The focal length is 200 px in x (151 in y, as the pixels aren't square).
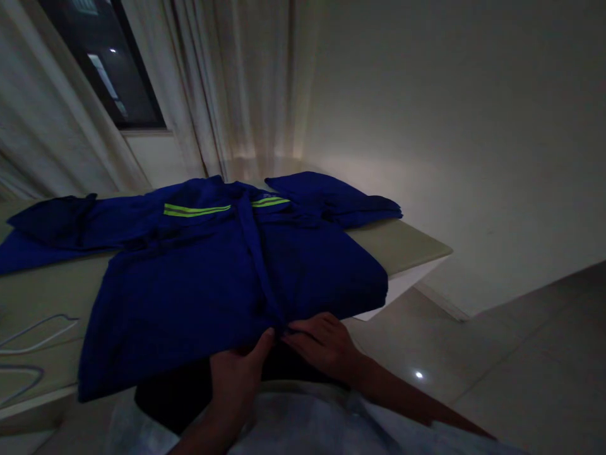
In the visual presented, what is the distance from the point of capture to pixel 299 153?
1.697 meters

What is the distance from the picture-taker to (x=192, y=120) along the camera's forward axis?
3.654ft

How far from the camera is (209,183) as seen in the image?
2.213 ft

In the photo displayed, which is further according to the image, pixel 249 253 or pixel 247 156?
pixel 247 156

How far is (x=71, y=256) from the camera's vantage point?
399mm

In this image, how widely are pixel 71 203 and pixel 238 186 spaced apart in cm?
51.2

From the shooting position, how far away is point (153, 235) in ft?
1.590

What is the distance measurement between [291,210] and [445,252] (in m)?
0.473

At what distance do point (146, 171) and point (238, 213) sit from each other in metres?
1.146

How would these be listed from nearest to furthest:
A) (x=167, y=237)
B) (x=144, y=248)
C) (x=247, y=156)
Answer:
(x=144, y=248)
(x=167, y=237)
(x=247, y=156)

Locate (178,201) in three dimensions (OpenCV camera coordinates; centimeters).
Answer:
(-40.6, -11.3, 59.6)

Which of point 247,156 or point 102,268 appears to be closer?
point 102,268

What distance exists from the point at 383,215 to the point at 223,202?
566 mm

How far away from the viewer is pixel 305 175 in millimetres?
956

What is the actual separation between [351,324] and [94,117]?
1.900m

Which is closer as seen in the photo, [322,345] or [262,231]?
[322,345]

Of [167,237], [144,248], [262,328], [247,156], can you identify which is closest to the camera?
[262,328]

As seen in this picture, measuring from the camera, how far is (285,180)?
0.886 m

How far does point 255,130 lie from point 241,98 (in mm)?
251

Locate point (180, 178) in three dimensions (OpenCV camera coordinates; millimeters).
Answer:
(-906, -479, 1341)

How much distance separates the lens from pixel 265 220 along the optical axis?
0.609 meters

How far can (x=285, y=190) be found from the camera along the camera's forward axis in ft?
2.565

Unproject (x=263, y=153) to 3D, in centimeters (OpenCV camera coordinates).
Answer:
(-32.0, -78.8, 151.7)
